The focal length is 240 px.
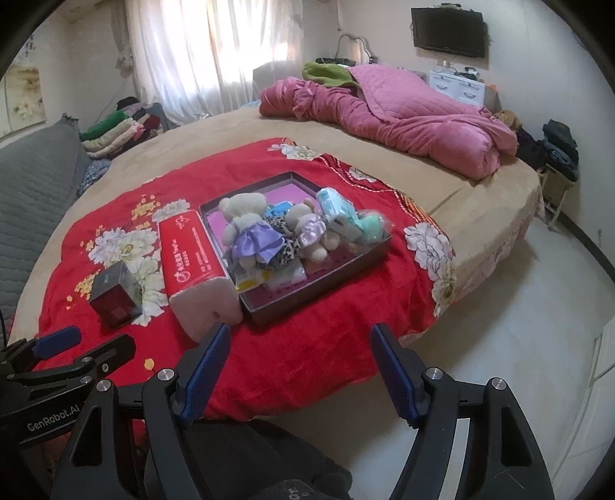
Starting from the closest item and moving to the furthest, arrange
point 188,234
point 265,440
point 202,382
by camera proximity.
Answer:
1. point 202,382
2. point 265,440
3. point 188,234

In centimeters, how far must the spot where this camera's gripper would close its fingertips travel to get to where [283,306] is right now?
15.2

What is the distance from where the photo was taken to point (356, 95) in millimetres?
852

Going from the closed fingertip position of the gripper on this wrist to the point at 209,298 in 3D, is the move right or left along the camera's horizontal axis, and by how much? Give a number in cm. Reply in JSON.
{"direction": "left", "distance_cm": 10.2}

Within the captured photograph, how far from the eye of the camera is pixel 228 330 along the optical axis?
116 mm

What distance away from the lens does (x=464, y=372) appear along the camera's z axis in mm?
590

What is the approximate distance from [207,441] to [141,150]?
5.488 ft

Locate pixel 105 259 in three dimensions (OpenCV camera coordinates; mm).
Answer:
(-471, -9, 422)

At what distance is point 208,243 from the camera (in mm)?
281

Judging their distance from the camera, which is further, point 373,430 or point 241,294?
point 373,430

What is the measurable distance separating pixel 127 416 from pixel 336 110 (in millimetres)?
1055

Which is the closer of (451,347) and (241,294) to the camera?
(241,294)

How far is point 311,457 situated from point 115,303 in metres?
0.37

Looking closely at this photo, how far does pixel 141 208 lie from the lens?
546 millimetres

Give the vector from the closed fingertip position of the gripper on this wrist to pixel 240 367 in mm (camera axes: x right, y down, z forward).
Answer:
(-73, 82, 115)

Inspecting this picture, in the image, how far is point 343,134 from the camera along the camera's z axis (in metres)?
0.82

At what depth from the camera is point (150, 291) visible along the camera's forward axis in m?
0.34

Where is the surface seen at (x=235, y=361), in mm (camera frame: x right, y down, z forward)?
(-78, 112, 248)

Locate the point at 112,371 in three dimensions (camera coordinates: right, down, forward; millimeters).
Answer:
(-117, 66, 98)

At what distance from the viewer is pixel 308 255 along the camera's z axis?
0.989 ft

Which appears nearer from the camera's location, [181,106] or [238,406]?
[238,406]

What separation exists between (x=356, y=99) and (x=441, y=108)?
0.35 m

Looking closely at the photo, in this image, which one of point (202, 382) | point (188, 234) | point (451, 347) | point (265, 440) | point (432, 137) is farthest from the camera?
point (451, 347)

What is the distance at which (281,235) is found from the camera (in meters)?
0.28

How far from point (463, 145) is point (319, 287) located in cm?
55.2

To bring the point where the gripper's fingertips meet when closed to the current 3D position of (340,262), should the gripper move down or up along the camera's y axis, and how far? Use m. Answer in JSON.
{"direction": "up", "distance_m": 0.038}

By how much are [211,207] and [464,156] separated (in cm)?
63.7
